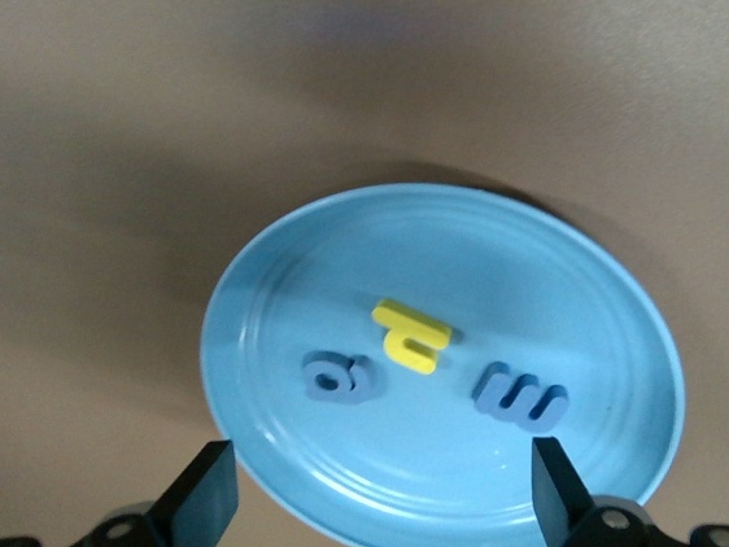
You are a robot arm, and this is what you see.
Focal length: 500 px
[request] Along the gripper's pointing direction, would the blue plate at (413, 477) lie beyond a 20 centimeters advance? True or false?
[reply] false
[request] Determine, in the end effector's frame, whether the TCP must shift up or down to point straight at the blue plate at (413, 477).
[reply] down
